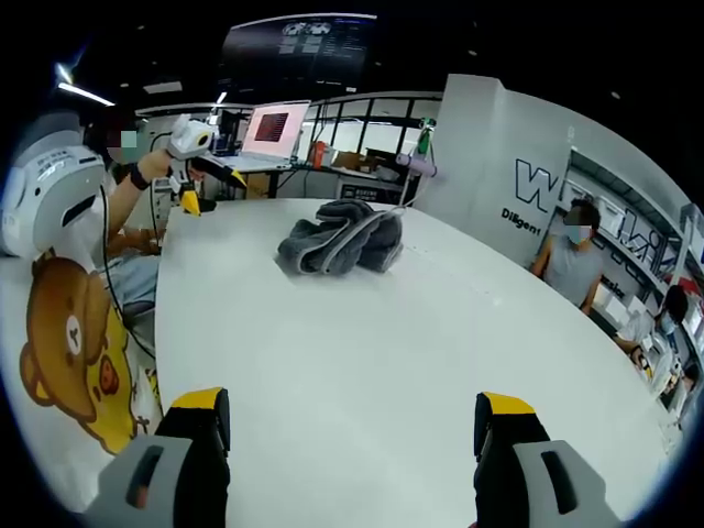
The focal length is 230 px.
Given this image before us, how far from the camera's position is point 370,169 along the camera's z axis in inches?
110.53

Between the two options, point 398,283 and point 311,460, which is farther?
point 398,283

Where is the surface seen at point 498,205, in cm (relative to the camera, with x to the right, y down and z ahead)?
(155.8, -82.9, 203.4)

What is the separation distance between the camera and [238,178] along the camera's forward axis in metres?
0.40

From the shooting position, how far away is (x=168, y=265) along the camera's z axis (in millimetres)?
315

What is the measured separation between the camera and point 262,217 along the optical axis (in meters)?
0.61

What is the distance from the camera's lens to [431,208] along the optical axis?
8.576 ft

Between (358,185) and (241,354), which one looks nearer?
(241,354)

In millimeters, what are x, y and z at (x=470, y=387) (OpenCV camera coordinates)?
(151, 136, 250)

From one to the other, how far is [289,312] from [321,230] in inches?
8.22

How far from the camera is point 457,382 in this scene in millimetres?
256

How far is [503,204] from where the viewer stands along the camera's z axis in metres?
1.99

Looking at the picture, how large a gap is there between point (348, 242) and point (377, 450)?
325mm

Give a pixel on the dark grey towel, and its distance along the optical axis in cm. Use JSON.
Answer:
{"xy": [339, 239], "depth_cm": 39.5}

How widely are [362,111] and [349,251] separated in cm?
462.8

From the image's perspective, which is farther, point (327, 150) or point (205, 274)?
point (327, 150)

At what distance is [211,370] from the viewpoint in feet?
0.64

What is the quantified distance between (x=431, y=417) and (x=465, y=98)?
3.14 m
